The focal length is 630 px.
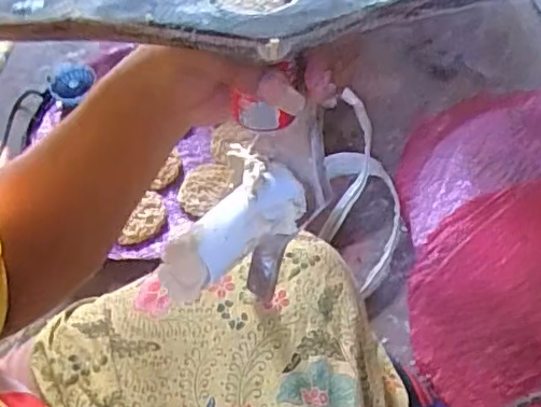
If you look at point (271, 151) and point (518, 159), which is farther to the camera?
point (518, 159)

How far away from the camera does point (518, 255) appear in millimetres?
679

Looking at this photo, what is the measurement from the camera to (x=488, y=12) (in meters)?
0.877

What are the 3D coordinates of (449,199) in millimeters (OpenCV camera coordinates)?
(212, -4, 734)

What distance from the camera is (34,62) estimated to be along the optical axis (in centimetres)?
92.4

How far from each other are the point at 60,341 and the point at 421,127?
533mm

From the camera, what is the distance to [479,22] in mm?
881

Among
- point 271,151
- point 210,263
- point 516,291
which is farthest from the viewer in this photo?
point 516,291

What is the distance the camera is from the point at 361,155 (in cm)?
76.3

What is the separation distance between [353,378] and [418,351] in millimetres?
180

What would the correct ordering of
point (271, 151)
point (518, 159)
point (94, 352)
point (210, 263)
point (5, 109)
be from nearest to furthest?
point (210, 263) → point (271, 151) → point (94, 352) → point (518, 159) → point (5, 109)

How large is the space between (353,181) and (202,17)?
527 millimetres

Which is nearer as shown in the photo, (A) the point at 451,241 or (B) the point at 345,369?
(B) the point at 345,369

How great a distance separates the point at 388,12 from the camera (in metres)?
0.262

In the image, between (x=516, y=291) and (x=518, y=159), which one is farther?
(x=518, y=159)

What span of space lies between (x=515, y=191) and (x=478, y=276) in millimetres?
121

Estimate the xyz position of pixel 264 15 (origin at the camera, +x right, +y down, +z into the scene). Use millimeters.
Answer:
(-2, -77, 258)

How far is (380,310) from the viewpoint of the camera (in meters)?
0.682

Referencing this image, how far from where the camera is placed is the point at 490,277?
676 mm

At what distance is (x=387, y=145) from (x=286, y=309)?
0.352m

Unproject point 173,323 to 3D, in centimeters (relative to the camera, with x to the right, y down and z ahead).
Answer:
(-7.6, 9.5, 50.4)

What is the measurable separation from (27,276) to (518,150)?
1.903 feet

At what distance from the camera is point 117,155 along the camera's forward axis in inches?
14.14
